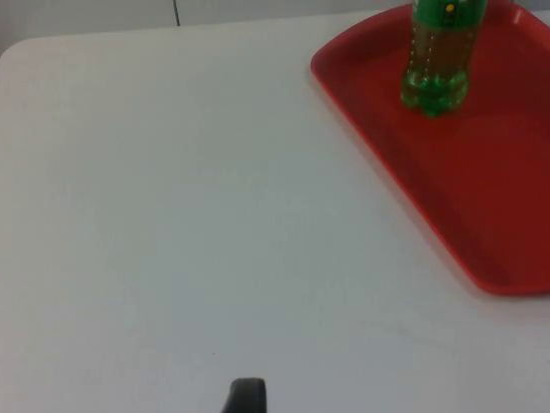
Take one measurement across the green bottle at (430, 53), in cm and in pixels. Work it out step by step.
Real size: about 5.3 cm
Edge pixels: (409, 50), (469, 59)
Apparent size = sqrt((469 - 409)^2 + (59 - 50)^2) = 61 px
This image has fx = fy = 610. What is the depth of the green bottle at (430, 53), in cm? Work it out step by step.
Depth = focal length * real size / apparent size = 610 * 5.3 / 61 = 53.0 cm
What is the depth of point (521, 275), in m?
0.47
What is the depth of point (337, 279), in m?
0.48
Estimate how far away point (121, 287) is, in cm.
49.6
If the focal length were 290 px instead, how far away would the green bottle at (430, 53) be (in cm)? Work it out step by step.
Depth = focal length * real size / apparent size = 290 * 5.3 / 61 = 25.2 cm
